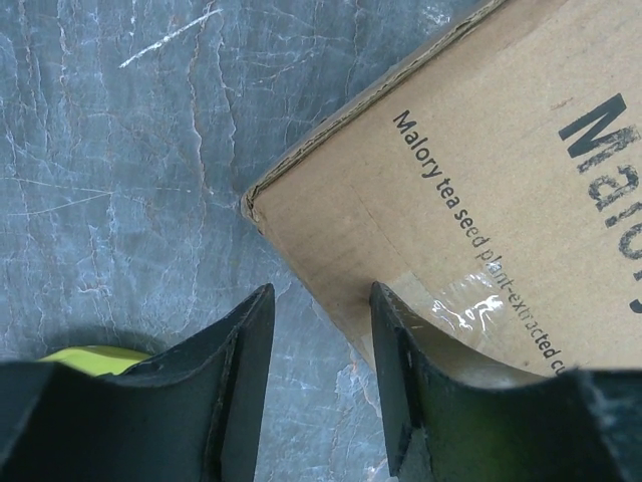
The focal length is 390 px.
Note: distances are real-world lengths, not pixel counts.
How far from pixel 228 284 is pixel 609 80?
22.5cm

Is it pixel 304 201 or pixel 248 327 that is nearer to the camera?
pixel 248 327

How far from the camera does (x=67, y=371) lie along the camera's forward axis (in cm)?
3.7

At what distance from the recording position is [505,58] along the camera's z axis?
0.124 metres

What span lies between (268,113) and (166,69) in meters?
0.064

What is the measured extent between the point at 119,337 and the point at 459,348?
26.8 centimetres

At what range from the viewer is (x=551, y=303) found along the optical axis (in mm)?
148

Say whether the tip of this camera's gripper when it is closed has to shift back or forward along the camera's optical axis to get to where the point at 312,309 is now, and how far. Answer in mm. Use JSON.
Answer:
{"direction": "forward", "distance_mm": 118}

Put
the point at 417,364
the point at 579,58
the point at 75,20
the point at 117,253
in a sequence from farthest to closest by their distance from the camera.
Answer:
the point at 117,253
the point at 75,20
the point at 579,58
the point at 417,364

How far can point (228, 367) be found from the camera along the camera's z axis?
3.28 inches

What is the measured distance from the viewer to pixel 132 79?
0.747 feet

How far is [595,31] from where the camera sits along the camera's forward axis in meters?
0.121

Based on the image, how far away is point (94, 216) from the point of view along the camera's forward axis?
0.835ft

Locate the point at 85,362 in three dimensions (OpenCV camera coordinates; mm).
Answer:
(-161, 80, 260)

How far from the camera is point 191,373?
0.231 ft

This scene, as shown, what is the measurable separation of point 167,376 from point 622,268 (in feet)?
0.511

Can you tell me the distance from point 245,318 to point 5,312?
0.273 meters

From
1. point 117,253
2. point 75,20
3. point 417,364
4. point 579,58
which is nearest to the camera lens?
point 417,364

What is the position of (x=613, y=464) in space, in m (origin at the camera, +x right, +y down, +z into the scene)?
(0.022, 0.017, 0.029)

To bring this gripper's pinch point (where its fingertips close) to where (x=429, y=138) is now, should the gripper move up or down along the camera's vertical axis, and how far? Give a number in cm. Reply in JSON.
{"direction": "up", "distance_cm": 5.4}

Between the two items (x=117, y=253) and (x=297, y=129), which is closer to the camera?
(x=297, y=129)

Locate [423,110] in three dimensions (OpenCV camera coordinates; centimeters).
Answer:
(3.2, -4.3, 13.0)

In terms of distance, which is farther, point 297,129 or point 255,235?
point 255,235

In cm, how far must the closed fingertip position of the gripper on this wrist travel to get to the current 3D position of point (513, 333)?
7.6

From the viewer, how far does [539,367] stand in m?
0.155

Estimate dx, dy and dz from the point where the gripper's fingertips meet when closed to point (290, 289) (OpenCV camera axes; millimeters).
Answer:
(-23, 13, 114)

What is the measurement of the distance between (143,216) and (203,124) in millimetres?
72
